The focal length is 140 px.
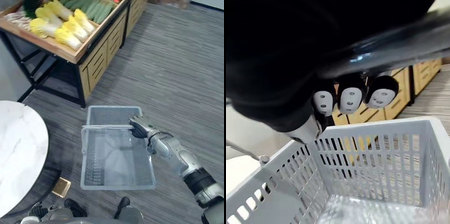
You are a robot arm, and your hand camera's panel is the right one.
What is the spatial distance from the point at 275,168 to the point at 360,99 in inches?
8.61

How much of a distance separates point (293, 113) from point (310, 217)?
0.312 m

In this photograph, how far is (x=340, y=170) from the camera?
1.070 feet

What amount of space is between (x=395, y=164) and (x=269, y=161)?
23.7 centimetres

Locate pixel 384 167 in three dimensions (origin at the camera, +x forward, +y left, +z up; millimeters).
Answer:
(293, -92, -113)

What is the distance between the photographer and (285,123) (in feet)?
0.230

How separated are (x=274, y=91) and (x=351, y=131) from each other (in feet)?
0.797

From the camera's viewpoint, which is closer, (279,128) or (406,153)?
(279,128)

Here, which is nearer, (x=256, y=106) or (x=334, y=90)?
(x=256, y=106)

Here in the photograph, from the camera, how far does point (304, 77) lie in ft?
0.202

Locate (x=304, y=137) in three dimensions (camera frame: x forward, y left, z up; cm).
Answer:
(9.2, 2.3, -1.7)

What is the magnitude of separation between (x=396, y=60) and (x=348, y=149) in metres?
0.264

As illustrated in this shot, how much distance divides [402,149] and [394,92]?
20.8cm

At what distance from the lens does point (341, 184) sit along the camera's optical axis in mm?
337

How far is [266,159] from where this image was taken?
0.751ft

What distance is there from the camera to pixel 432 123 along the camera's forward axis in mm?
211

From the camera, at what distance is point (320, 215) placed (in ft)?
1.014

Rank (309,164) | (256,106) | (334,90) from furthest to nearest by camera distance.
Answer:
(309,164) > (334,90) > (256,106)

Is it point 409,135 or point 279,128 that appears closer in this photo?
point 279,128

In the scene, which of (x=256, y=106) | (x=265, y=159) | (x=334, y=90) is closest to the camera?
(x=256, y=106)

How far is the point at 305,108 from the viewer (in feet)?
0.240

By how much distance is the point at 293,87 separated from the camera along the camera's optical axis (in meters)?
0.060

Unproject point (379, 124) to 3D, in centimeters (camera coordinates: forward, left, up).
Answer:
(26.4, -7.4, -2.2)
